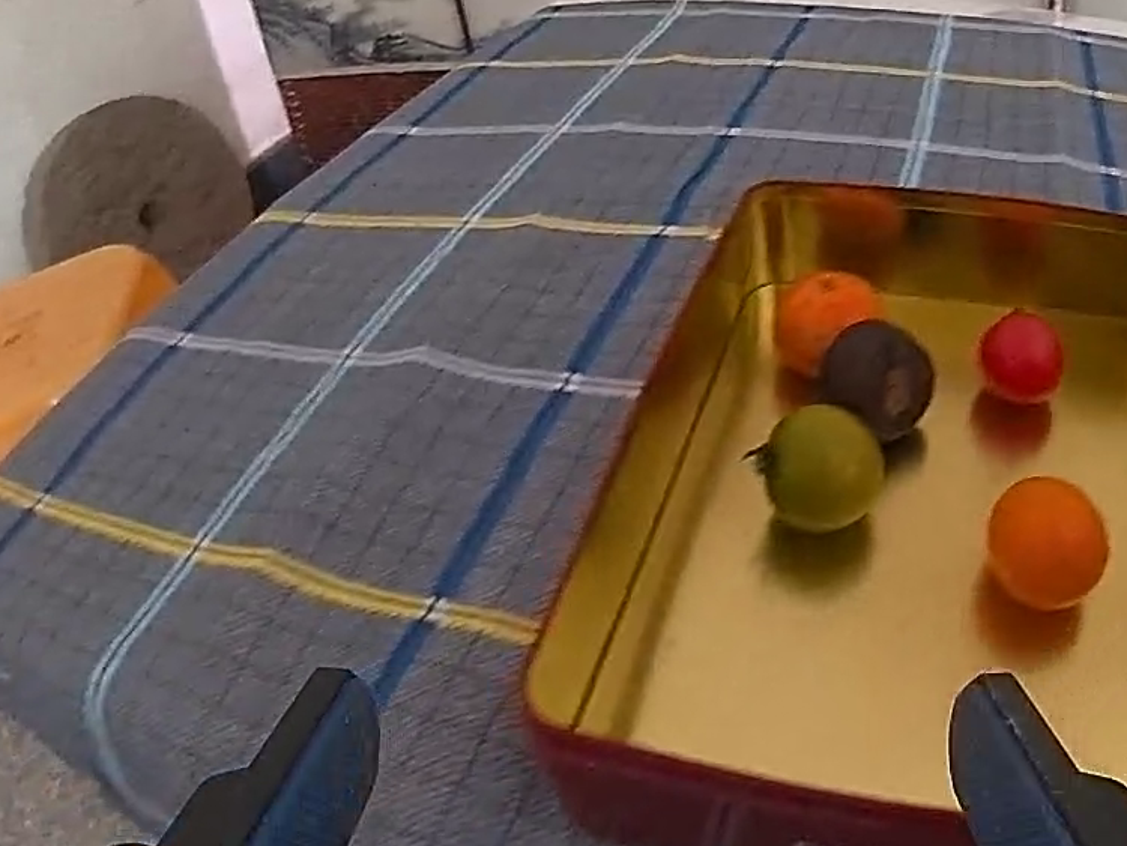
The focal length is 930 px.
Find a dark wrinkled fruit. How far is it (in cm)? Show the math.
Location: (876, 370)
Edge pixels: (832, 342), (926, 410)
Size in pixels = √((926 − 832)² + (410 − 342)²) = 116 px
Physical size ≈ 3.7 cm
Distance from the camera = focal length × physical size ÷ size in pixels = 930 × 3.7 ÷ 116 = 29.7 cm
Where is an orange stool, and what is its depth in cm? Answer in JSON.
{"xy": [17, 349], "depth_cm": 73.5}
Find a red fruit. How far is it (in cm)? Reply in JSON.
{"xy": [1018, 349], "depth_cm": 29.4}
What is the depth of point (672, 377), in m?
0.278
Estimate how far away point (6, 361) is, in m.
0.721
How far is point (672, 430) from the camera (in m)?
0.283
